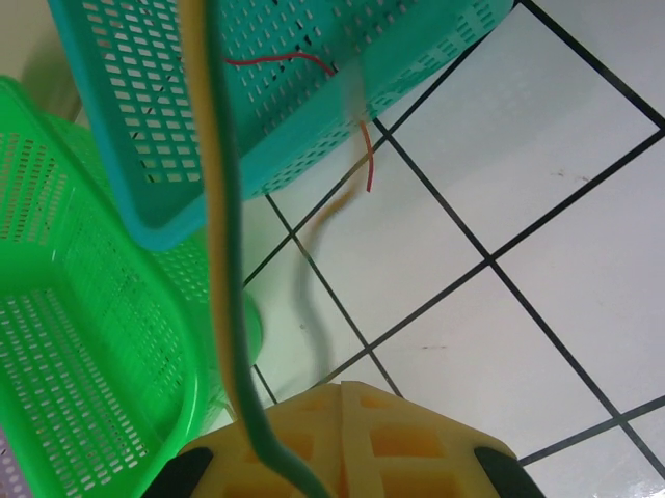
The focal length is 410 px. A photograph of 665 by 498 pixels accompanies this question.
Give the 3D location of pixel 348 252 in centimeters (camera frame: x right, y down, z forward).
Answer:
(1.1, 0.0, 28.1)

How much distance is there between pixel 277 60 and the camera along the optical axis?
29.9 centimetres

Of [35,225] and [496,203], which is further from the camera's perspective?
[35,225]

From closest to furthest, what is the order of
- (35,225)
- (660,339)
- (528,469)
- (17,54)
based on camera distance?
(660,339), (528,469), (17,54), (35,225)

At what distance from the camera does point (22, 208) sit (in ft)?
1.459

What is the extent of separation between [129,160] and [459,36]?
0.650 ft

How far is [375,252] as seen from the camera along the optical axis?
26.9cm

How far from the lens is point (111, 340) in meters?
0.440

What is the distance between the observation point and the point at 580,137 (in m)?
0.204

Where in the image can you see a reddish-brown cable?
[371, 166]

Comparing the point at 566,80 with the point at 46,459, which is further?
the point at 46,459

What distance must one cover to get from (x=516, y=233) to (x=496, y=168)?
0.124ft

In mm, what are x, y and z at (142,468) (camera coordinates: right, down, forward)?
(-177, 201, 380)

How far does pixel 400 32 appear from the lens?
0.469 feet

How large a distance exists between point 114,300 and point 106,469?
0.531 ft

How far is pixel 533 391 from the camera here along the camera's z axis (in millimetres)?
222

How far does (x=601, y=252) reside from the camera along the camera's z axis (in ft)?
0.664

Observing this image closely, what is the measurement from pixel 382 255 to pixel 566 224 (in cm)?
10.6
